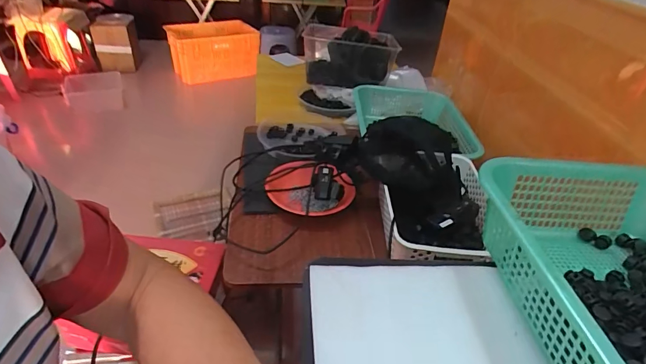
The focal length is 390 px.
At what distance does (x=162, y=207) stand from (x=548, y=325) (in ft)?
3.395

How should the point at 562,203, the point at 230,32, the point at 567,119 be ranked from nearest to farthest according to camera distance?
the point at 562,203 < the point at 567,119 < the point at 230,32

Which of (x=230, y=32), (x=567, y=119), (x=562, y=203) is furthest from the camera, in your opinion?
(x=230, y=32)

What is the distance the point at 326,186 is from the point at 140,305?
0.499 m

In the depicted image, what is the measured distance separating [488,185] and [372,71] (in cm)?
100.6

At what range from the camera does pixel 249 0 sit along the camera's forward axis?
8.104 ft

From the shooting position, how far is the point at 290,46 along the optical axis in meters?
2.247

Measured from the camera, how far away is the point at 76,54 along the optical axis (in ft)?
7.783

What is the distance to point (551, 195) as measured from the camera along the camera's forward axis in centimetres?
50.8

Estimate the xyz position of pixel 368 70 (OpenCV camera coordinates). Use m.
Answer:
(0.156, -0.385, 1.358)

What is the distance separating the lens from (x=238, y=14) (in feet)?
8.075

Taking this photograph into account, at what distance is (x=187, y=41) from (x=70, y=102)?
0.755 meters

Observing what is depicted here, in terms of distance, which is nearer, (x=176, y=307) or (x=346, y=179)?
(x=176, y=307)

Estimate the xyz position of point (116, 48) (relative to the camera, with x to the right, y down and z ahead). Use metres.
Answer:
(-1.303, -0.846, 2.479)

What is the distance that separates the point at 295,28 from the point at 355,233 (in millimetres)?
1892

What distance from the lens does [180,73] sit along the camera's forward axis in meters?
2.458

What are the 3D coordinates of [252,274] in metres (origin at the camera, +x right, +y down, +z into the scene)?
(-0.129, 0.169, 0.717)

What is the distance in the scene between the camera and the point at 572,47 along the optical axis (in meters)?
1.004

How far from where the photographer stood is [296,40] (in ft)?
7.776

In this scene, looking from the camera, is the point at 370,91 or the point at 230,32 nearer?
the point at 370,91

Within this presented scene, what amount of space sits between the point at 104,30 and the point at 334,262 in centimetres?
253.4

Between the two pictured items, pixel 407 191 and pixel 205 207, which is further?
pixel 205 207

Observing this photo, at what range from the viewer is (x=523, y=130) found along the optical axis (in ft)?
4.006
